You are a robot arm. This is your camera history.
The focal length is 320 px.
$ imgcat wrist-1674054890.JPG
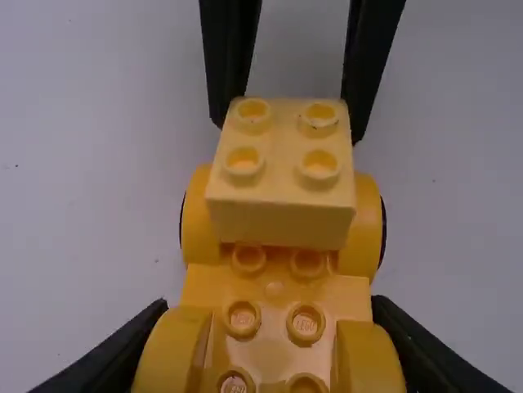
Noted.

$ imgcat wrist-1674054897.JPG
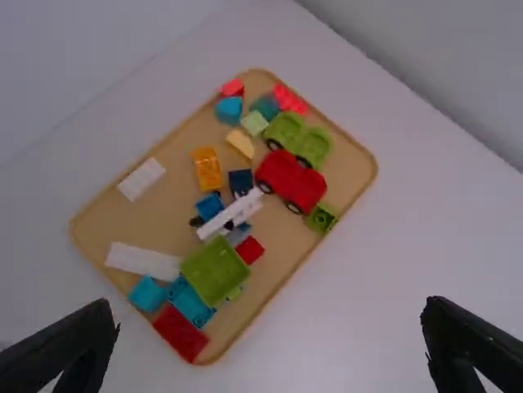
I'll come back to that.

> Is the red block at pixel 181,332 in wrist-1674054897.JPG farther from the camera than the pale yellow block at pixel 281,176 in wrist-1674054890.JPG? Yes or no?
yes
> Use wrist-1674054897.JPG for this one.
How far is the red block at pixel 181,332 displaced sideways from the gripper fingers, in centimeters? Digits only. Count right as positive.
-10.3
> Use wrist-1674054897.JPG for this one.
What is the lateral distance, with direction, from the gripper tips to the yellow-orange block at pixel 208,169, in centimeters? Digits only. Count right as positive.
-8.2
